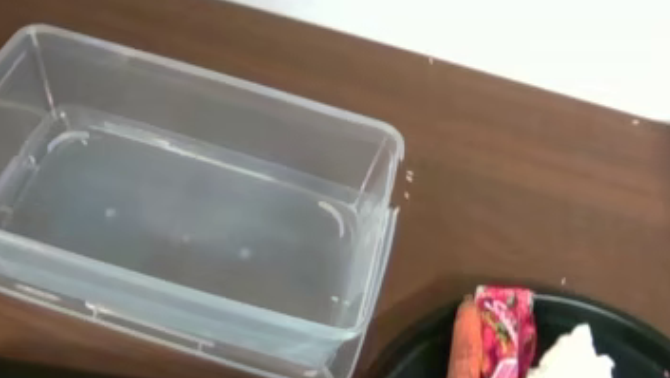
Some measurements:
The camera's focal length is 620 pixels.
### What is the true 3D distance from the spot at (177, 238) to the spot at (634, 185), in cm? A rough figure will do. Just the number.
47

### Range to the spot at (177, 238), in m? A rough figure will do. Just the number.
0.51

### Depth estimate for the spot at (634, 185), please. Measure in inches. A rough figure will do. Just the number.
26

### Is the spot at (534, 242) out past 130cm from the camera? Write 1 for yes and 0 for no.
0

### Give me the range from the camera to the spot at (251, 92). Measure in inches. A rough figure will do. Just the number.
20

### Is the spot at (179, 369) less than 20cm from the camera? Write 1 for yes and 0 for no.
0

